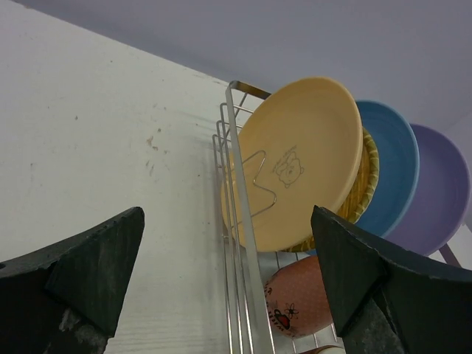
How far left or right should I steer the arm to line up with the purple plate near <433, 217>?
Right 23.7 centimeters.
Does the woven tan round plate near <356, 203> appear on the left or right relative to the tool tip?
Right.
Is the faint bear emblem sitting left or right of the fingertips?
Right.
